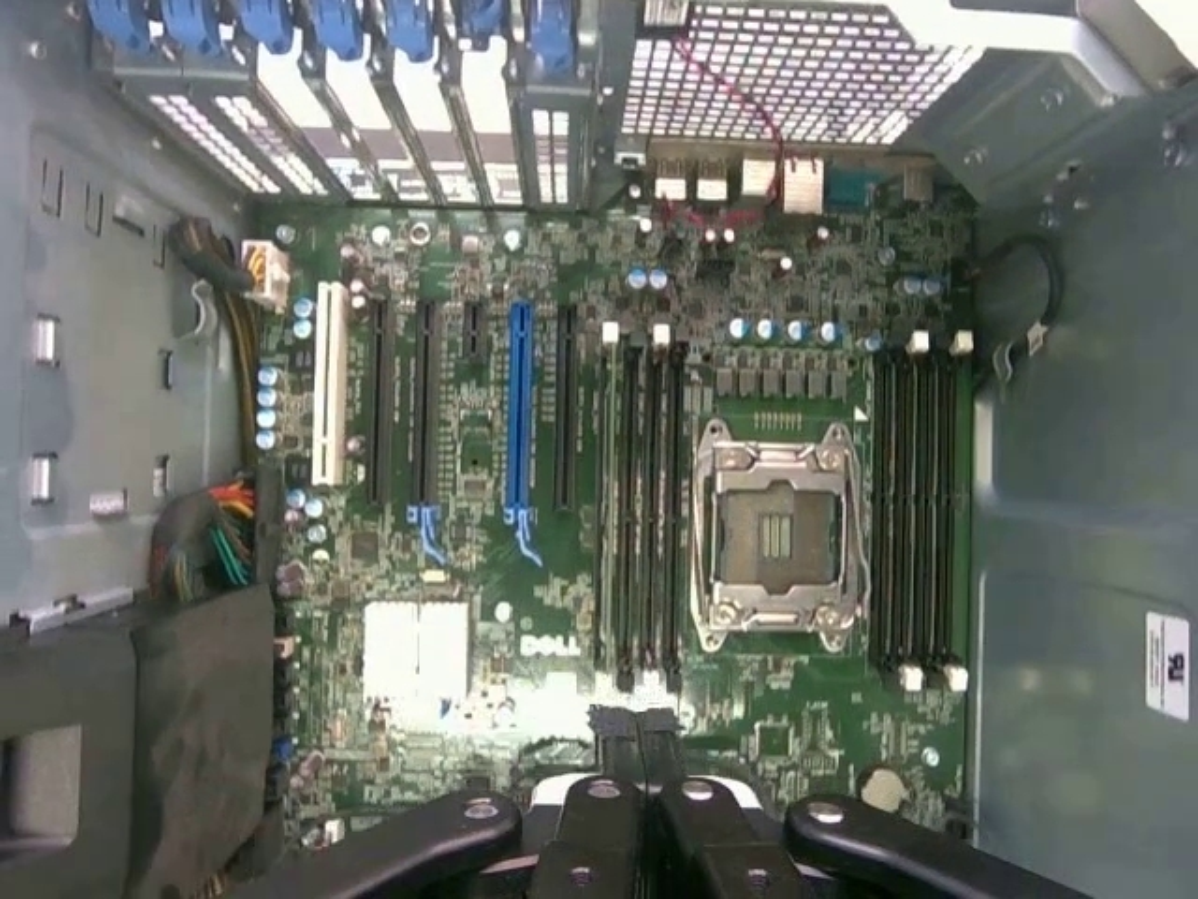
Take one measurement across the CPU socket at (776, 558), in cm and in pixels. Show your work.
Actual size ≈ 8.4 cm
Edge pixels: (776, 442), (776, 632)
Apparent size = 632 - 442 = 190 px
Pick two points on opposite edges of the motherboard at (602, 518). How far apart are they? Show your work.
Actual size ≈ 30.5 cm
Edge pixels: (287, 526), (966, 509)
Apparent size = √((966 - 287)² + (526 - 509)²) = 679 px
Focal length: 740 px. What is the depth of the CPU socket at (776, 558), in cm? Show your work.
Distance = focal length × actual size / apparent size = 740 × 8.4 / 190 = 32.7 cm
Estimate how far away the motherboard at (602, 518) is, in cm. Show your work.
Distance = focal length × actual size / apparent size = 740 × 30.5 / 679 = 33.2 cm
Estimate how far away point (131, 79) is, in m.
0.221
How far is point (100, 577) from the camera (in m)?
0.229
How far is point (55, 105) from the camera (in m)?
0.205
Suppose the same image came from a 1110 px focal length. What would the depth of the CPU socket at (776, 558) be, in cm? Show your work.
Distance = focal length × actual size / apparent size = 1110 × 8.4 / 190 = 49.1 cm
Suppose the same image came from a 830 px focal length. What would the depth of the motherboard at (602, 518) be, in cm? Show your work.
Distance = focal length × actual size / apparent size = 830 × 30.5 / 679 = 37.3 cm
